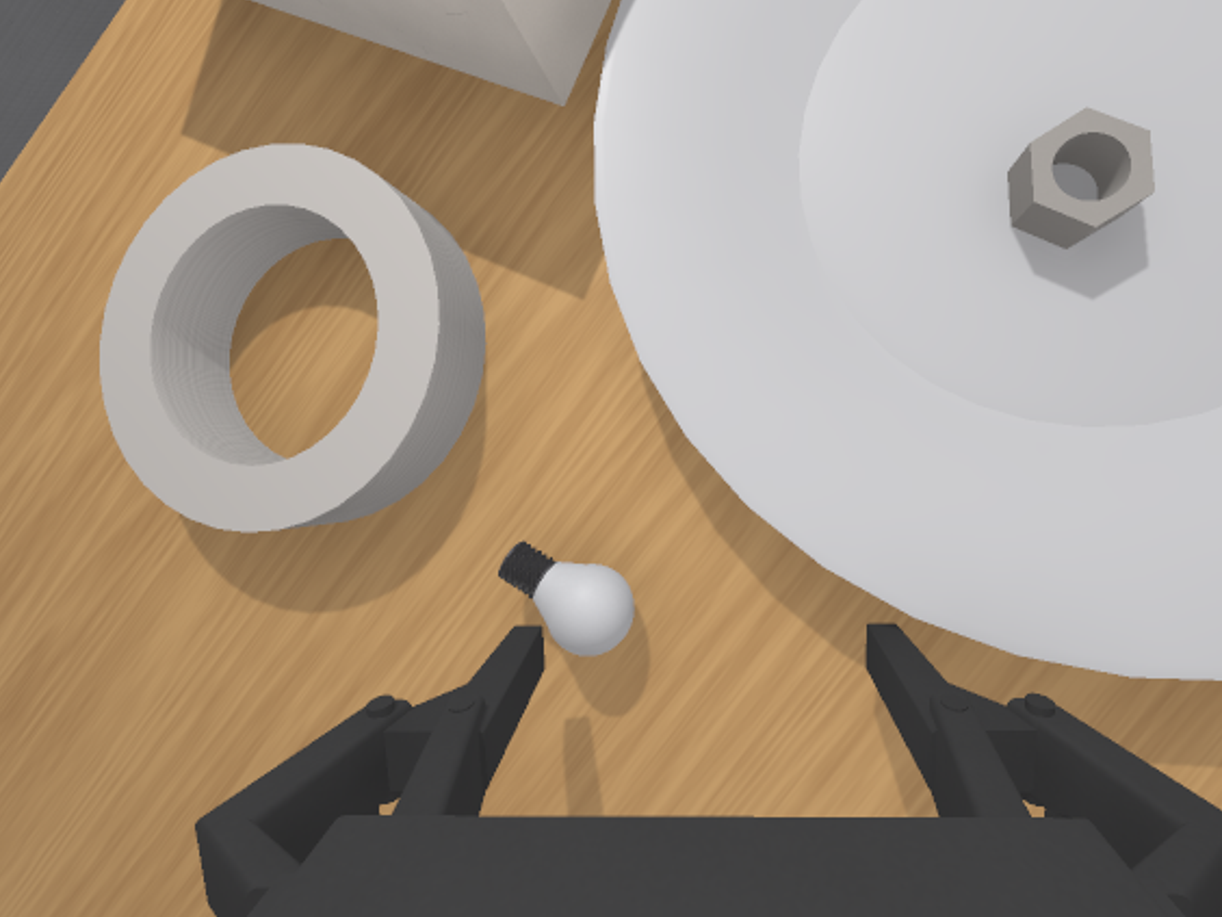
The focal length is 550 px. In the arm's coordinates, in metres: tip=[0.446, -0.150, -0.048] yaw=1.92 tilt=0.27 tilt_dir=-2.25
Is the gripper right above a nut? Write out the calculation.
Nut: at (1093, 152)
Spot straight below the gripper: (713, 624)
Gap right in the image ≈ 0.098 m
Gap up in the image ≈ 0.120 m
Image right, in the arm's axes = (cos(yaw), sin(yaw)) = (cos(1.92), sin(1.92)) = (-0.342, 0.940)
Image up, in the arm's axes = (-sin(yaw), cos(yaw)) = (-0.940, -0.342)
Move = gap right × image right + gap up × image up = 0.098 × (-0.342, 0.940) + 0.120 × (-0.940, -0.342) = (-0.146, 0.051) m
Target = tip + move = (0.446, -0.150) + (-0.146, 0.051) = (0.300, -0.099) m
Length of the move = √((-0.146)² + 0.051²) = 0.155 m
Lined up (within 0.02 m)? 0.155 ≥ 0.02, so no
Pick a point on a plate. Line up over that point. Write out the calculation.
Plate: at (976, 350)
Spot straight below the gripper: (713, 624)
Gap right in the image ≈ 0.071 m
Gap up in the image ≈ 0.073 m
Image right, in the arm's axes = (cos(yaw), sin(yaw)) = (cos(1.92), sin(1.92)) = (-0.342, 0.940)
Image up, in the arm's axes = (-sin(yaw), cos(yaw)) = (-0.940, -0.342)
Move = gap right × image right + gap up × image up = 0.071 × (-0.342, 0.940) + 0.073 × (-0.940, -0.342) = (-0.093, 0.042) m
Target = tip + move = (0.446, -0.150) + (-0.093, 0.042) = (0.353, -0.108) m
Length of the move = √((-0.093)² + 0.042²) = 0.102 m
Lined up before moving (within 0.02 m)? 0.102 ≥ 0.02, so no
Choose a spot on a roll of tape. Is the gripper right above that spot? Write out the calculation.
Roll of tape: at (198, 315)
Spot straight below the gripper: (713, 624)
Gap right in the image ≈ -0.163 m
Gap up in the image ≈ 0.093 m
Image right, in the arm's axes = (cos(yaw), sin(yaw)) = (cos(1.92), sin(1.92)) = (-0.342, 0.940)
Image up, in the arm's axes = (-sin(yaw), cos(yaw)) = (-0.940, -0.342)
Move = gap right × image right + gap up × image up = -0.163 × (-0.342, 0.940) + 0.093 × (-0.940, -0.342) = (-0.032, -0.185) m
Target = tip + move = (0.446, -0.150) + (-0.032, -0.185) = (0.414, -0.335) m
Length of the move = √((-0.032)² + (-0.185)²) = 0.188 m
Lined up (within 0.02 m)? 0.188 ≥ 0.02, so no
